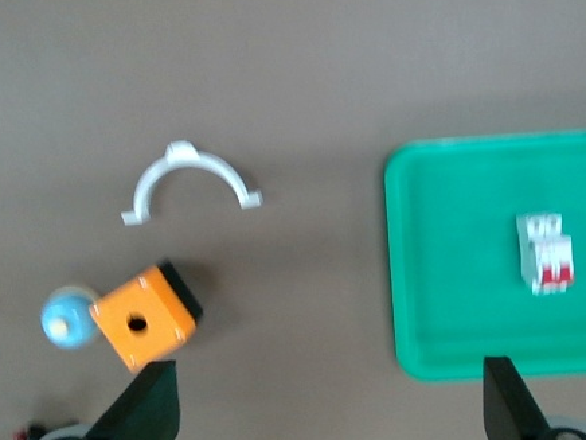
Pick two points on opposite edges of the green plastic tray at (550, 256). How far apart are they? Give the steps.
Physical size ≈ 26.4 cm
Edges: (544, 135), (557, 372)
Size in pixels = √((557 - 544)² + (372 - 135)²) = 237 px
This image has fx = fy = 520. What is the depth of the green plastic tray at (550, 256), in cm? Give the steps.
Depth = focal length · physical size / size in pixels = 520 · 26.4 / 237 = 57.9 cm
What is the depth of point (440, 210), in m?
0.569
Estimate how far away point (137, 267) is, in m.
0.588
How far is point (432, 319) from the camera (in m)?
0.589
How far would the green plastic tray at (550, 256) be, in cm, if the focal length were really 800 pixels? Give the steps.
Depth = focal length · physical size / size in pixels = 800 · 26.4 / 237 = 89.1 cm
